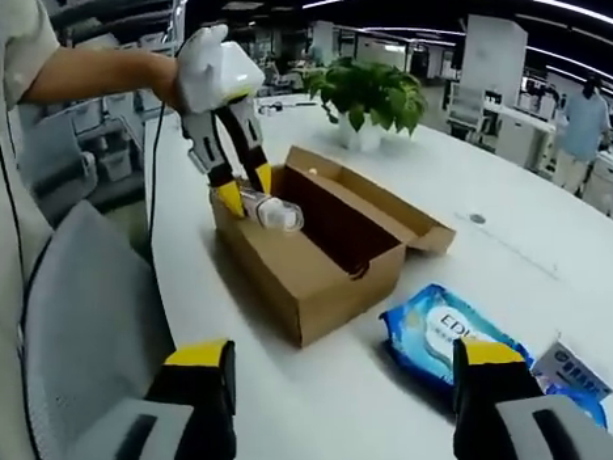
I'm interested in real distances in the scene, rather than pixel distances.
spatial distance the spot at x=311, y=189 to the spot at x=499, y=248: 37.3 cm
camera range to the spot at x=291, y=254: 43.3 cm
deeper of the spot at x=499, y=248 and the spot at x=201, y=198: The spot at x=201, y=198
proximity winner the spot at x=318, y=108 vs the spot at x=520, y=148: The spot at x=318, y=108
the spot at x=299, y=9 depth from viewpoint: 491.4 cm
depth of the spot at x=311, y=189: 45.5 cm
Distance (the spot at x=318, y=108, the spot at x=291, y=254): 121.5 cm
